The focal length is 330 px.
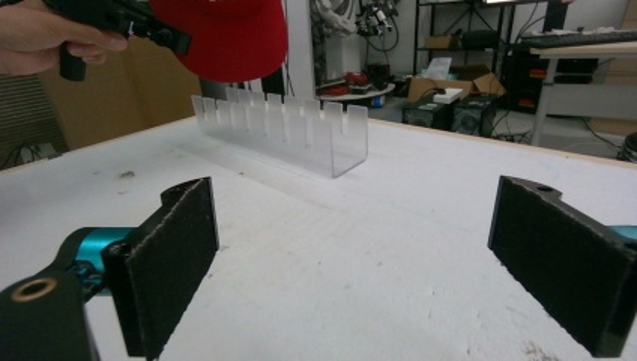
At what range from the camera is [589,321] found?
6.7cm

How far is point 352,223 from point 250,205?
108 millimetres

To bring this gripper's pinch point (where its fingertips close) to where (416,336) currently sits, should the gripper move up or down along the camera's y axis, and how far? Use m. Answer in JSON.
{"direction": "down", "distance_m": 0.083}

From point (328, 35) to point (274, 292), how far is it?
313.9 centimetres

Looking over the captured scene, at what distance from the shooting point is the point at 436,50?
3054 mm

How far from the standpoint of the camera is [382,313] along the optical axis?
0.20 m

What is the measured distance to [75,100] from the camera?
1735 mm

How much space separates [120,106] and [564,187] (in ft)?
6.48

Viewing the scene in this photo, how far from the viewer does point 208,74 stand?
399 mm

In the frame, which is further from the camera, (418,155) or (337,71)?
(337,71)

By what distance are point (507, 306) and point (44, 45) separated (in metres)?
0.45

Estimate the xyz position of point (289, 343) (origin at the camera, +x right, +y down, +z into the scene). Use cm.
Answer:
(-1.7, 9.5, 18.9)

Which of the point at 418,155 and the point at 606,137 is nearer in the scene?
the point at 418,155

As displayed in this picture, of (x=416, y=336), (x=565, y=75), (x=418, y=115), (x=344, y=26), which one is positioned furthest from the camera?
(x=344, y=26)

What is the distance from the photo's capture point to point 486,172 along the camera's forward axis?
1.164 ft

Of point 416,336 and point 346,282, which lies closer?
point 416,336

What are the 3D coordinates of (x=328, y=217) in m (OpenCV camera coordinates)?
(0.009, 0.034, 0.302)

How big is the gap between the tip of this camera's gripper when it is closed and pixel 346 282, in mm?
133

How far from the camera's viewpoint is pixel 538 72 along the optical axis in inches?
94.59

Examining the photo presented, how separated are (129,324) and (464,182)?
335 mm

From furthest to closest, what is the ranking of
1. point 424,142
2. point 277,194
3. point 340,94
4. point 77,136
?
1. point 340,94
2. point 77,136
3. point 424,142
4. point 277,194

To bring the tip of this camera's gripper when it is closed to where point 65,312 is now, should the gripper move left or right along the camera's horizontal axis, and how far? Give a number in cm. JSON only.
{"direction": "left", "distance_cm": 4.8}

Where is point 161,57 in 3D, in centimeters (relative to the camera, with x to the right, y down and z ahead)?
(-83.6, -65.1, 173.2)

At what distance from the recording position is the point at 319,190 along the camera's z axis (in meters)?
0.35

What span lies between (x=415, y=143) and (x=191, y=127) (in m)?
0.40

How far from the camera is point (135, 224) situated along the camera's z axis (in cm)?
31.5

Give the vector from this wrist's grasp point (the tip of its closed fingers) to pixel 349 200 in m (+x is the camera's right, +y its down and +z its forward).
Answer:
(0.022, 0.014, 0.212)
